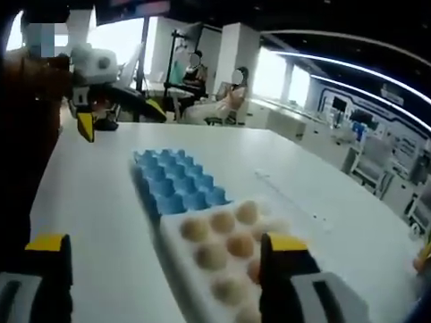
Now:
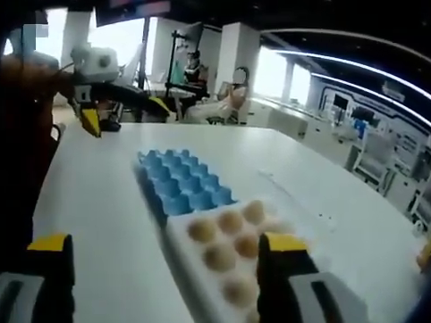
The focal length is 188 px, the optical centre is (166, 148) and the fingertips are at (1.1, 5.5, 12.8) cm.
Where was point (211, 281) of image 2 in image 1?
[202, 280]
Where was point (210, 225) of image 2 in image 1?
[202, 225]
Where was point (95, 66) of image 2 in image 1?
[94, 67]
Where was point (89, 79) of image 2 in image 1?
[88, 81]
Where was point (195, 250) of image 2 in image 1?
[187, 249]
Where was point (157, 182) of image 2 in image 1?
[152, 182]
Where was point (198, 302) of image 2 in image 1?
[189, 300]
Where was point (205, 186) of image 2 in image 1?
[199, 187]
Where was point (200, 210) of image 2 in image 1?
[194, 209]
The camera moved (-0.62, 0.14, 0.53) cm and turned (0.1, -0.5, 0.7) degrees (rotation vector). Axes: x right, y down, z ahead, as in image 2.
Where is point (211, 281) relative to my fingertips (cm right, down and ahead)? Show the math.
Same point in image 1: (202, 280)
Lens distortion: too large to triangulate
Depth by eye ≈ 16.9 cm
Right of the camera ≈ 5.1 cm
Down from the camera ≈ 15.1 cm
From the fingertips = (right, down, depth) − fingertips = (5.1, 15.1, 16.9) − (1.1, 5.5, 12.8) = (4.0, 9.6, 4.1) cm
Between the fingers? no
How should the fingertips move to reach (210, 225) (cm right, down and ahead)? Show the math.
Same point in image 1: (202, 225)
Lens distortion: small
Without the rotation = (202, 225) rotated by (-0.1, 0.5, -0.7) degrees = (205, 225)
Disparity in x = 205 − 210 = -5 px, too small to triangulate
Depth by eye ≈ 24.8 cm
Right of the camera ≈ 6.4 cm
Down from the camera ≈ 11.1 cm
From the fingertips = (right, down, depth) − fingertips = (6.4, 11.1, 24.8) − (1.1, 5.5, 12.8) = (5.3, 5.6, 12.0) cm
Between the fingers? no
